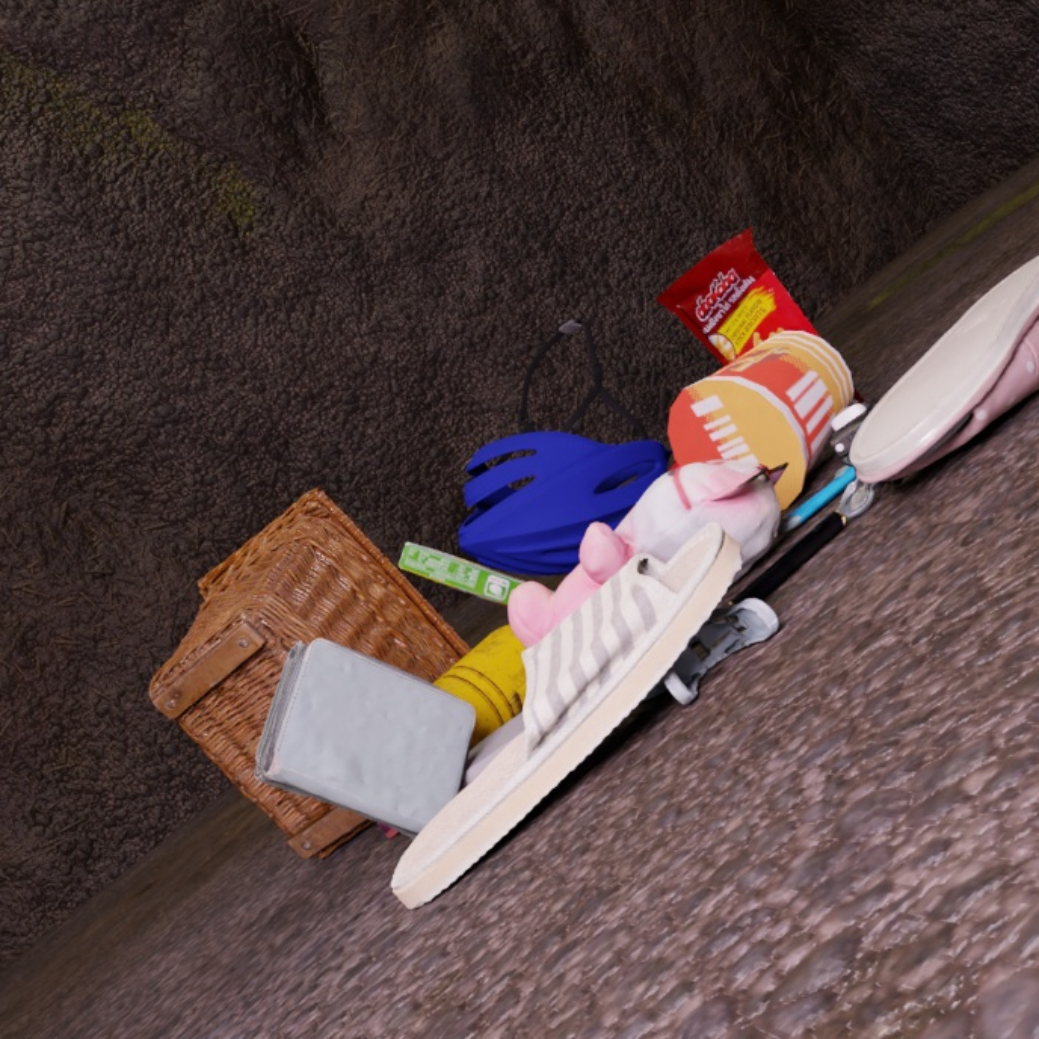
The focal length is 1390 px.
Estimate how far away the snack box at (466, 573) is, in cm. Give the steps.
Endpoints: (400, 551), (513, 590)
Real span: about 10.7 cm
Apparent span = sqrt((513 - 400)^2 + (590 - 551)^2) = 120 px
Distance from the camera = focal length * real span / apparent span = 1390 * 10.7 / 120 = 123.9 cm
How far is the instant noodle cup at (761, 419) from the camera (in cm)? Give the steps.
Endpoints: (674, 463), (843, 357)
Real span: about 16.4 cm
Apparent span = sqrt((843 - 674)^2 + (463 - 357)^2) = 199 px
Distance from the camera = focal length * real span / apparent span = 1390 * 16.4 / 199 = 114.6 cm
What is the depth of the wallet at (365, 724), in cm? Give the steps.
Endpoints: (271, 703), (464, 771)
Real span: about 13.0 cm
Apparent span = sqrt((464 - 271)^2 + (771 - 703)^2) = 205 px
Distance from the camera = focal length * real span / apparent span = 1390 * 13.0 / 205 = 88.1 cm
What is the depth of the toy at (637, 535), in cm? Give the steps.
Endpoints: (507, 602), (777, 499)
Real span: about 20.2 cm
Apparent span = sqrt((777 - 507)^2 + (602 - 499)^2) = 289 px
Distance from the camera = focal length * real span / apparent span = 1390 * 20.2 / 289 = 97.2 cm
